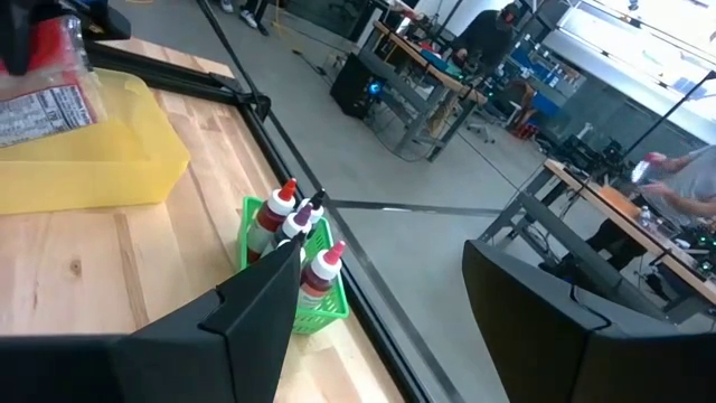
Q: On which side, left or right, of the fingers is the red popcorn packet at pixel (50, 101)?
A: left
Q: In gripper-forward terms, how far away is the red popcorn packet at pixel (50, 101) from the tips (cm)? Leave out the unit.
A: 22.8
Q: From the gripper's perspective, how far above or below its aim is the red popcorn packet at pixel (50, 101) (cm)?
A: 2.4 up
